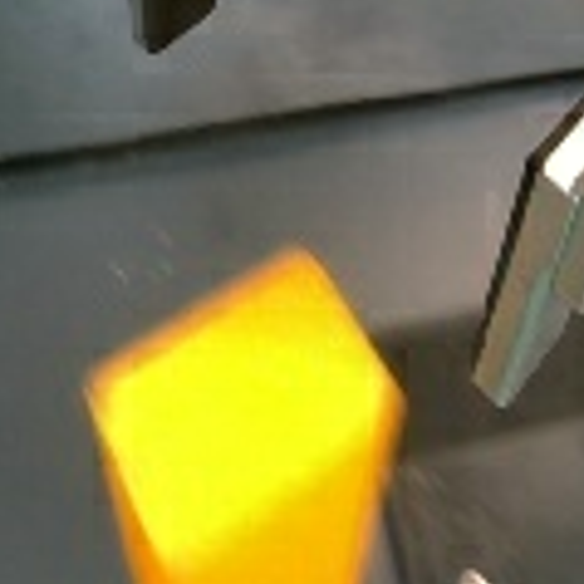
Looking at the point at [95, 483] and the point at [316, 110], what sits nearer the lens is the point at [95, 483].
Depth-wise, of the point at [370, 61] and the point at [395, 468], the nearer is the point at [395, 468].
Between the point at [370, 61] and the point at [507, 120], the distance is 76 mm.
Seen from the camera, the point at [507, 120] lies at a depth of 400 mm.
From the viewpoint of this photo, the point at [7, 198] is 360 mm away.
The point at [557, 46] is at a depth of 406 mm.
